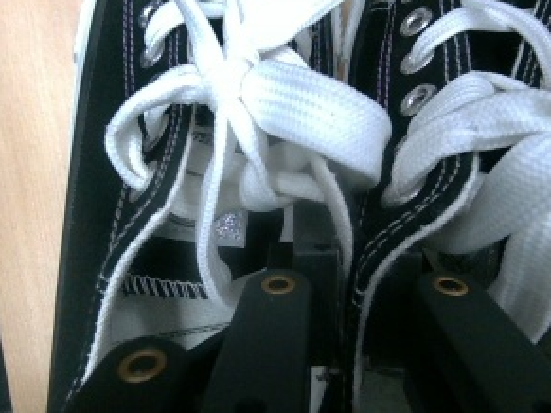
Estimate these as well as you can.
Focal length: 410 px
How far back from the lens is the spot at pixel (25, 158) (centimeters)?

That's 27.2 cm.

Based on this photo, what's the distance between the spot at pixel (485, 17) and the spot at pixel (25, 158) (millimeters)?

Best guess: 275 mm.

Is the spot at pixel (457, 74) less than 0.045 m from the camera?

no

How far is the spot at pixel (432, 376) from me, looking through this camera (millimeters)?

69 mm or so.

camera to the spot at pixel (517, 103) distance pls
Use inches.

The camera is 3.1 in from the spot at pixel (517, 103).

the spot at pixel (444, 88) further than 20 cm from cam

no

